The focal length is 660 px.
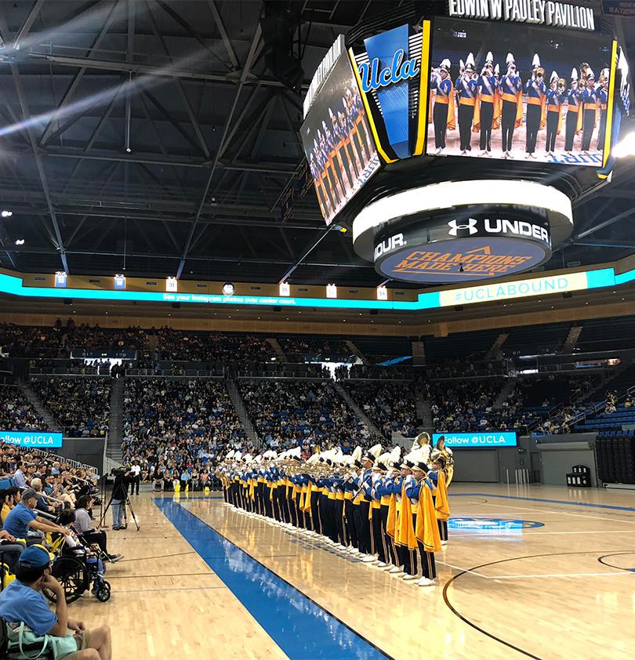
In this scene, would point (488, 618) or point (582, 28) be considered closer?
point (488, 618)

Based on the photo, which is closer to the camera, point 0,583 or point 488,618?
point 0,583

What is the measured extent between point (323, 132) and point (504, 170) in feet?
12.9

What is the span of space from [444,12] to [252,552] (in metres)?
10.2

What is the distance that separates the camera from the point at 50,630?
14.3 ft

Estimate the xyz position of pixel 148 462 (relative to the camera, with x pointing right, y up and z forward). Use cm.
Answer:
(-804, -632, 3128)

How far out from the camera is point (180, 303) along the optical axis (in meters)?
41.6

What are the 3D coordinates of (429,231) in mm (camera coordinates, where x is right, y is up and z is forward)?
(2274, 2003, 13383)

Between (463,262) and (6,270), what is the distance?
91.1 feet

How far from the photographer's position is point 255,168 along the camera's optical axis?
19.7 m

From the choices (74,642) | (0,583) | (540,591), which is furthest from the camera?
(540,591)

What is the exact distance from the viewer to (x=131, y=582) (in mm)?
9484

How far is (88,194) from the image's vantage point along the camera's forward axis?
22.4 meters

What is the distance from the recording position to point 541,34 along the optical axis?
11750 millimetres

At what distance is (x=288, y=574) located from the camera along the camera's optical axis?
981 cm

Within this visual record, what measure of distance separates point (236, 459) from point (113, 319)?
24.1 m

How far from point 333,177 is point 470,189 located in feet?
10.5

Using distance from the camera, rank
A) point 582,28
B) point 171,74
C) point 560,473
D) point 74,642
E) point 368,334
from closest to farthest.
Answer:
point 74,642 < point 582,28 < point 171,74 < point 560,473 < point 368,334

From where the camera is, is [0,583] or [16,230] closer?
[0,583]

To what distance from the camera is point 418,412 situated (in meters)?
40.0

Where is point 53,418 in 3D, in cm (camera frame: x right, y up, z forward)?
(-1333, -446, 3322)

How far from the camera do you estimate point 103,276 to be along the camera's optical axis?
36906 millimetres

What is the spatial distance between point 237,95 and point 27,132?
6.65 meters
